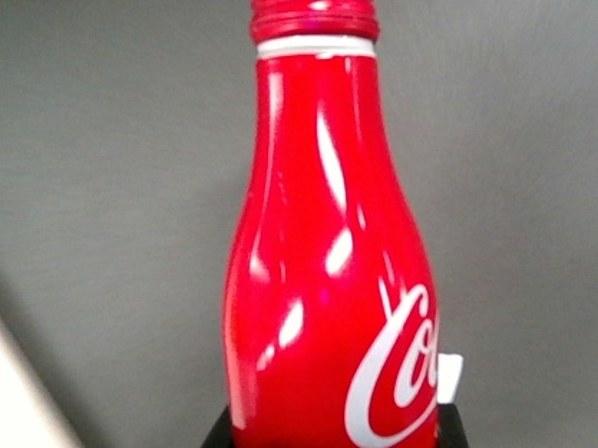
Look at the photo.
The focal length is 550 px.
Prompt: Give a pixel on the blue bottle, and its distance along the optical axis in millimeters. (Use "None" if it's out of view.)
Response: None

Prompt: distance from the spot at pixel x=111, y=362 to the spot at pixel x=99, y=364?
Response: 5 mm

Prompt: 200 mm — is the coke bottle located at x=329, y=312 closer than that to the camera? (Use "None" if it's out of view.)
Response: Yes

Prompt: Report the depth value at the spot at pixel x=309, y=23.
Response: 110 mm

